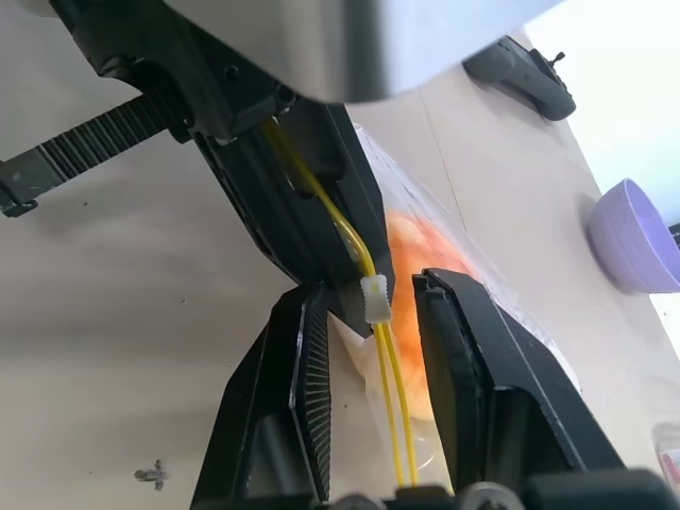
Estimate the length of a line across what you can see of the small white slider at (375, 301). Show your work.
True size ≈ 1.2 cm
Edge pixels: (372, 275), (379, 323)
Size in the image = sqrt((379 - 372)^2 + (323 - 275)^2) = 49 px
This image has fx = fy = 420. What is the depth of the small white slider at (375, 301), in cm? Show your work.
Distance from the camera = focal length * true size / size in the image = 420 * 1.2 / 49 = 10.3 cm
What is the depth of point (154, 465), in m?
0.102
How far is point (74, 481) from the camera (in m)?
0.091
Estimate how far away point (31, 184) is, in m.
0.086
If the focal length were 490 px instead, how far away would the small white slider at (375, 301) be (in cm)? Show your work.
Distance from the camera = focal length * true size / size in the image = 490 * 1.2 / 49 = 12.0 cm
